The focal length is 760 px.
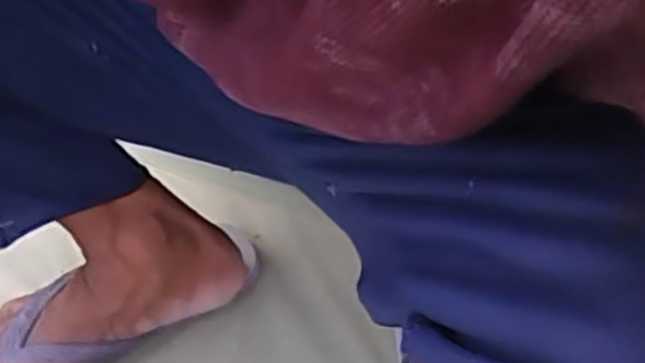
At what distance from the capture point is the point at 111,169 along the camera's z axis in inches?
21.30

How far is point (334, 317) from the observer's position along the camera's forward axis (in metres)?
0.627

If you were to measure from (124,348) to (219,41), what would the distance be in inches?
13.26

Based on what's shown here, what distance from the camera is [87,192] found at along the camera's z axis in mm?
536

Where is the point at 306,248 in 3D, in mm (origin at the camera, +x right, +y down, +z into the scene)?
(-13, 60, 683)

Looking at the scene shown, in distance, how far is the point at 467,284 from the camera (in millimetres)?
231

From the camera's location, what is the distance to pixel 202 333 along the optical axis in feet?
2.008

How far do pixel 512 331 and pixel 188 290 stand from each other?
1.386 feet

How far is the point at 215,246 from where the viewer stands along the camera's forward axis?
59.2 centimetres

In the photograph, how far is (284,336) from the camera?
615 mm

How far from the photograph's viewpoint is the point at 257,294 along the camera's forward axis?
0.644m

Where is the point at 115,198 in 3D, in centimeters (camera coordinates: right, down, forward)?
(-14.2, 1.2, 54.7)

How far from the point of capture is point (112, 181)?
21.40 inches

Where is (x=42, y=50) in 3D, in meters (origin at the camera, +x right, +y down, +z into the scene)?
(-0.153, -0.072, 0.439)

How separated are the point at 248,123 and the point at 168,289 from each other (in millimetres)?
201
